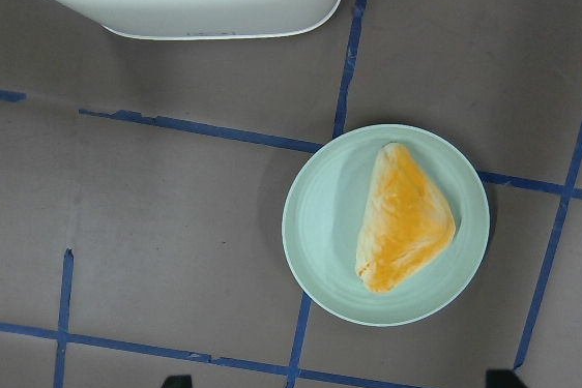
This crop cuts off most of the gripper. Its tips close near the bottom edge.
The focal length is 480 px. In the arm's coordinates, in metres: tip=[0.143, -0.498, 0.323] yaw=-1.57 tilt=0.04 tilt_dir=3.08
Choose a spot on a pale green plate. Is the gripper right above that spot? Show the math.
Pale green plate: pixel (324, 208)
Where the gripper would land: (314, 226)
Offset right in the picture ≈ 0.011 m
Offset up in the picture ≈ 0.017 m
Picture right, in the arm's axes = (cos(yaw), sin(yaw)) = (cos(-1.57), sin(-1.57)) = (0.001, -1.000)
Picture up, in the arm's axes = (-sin(yaw), cos(yaw)) = (1.000, 0.001)
Move = offset right × picture right + offset up × picture up = 0.011 × (0.001, -1.000) + 0.017 × (1.000, 0.001) = (0.017, -0.011) m
Target = tip + move = (0.143, -0.498) + (0.017, -0.011) = (0.160, -0.509) m
Length of the move = √(0.017² + (-0.011)²) = 0.02025 m
Lined up (within 0.02 m)? 0.02025 ≥ 0.02, so no
